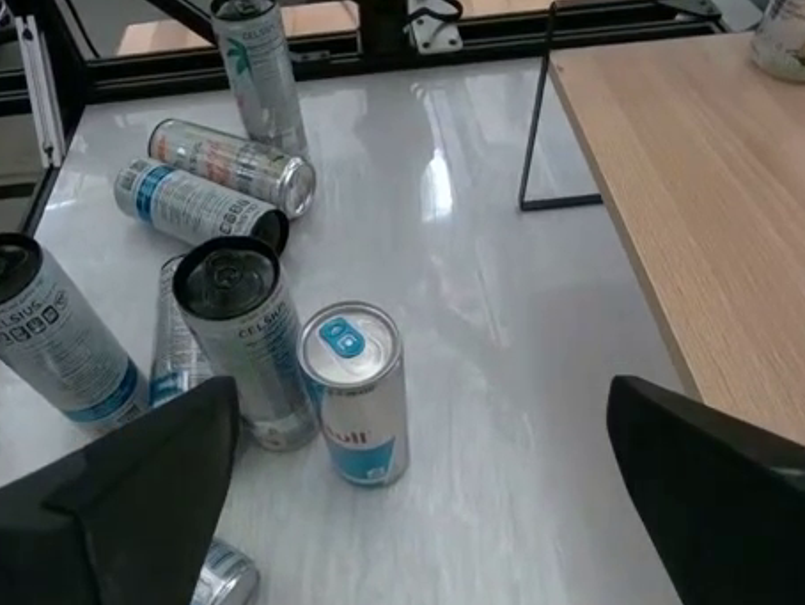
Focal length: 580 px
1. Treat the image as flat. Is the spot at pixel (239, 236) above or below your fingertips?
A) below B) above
B
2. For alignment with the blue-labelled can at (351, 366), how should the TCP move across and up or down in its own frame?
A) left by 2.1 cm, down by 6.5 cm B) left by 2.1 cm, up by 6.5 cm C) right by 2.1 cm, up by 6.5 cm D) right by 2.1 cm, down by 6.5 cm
A
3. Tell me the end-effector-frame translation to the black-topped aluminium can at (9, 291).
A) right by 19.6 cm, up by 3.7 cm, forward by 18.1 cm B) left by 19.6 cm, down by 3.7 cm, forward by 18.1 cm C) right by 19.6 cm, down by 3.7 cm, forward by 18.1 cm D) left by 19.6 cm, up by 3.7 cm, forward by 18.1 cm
B
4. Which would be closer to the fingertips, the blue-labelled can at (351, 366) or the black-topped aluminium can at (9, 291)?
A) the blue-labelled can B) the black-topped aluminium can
A
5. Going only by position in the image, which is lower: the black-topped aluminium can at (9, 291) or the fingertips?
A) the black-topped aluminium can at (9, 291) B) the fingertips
B
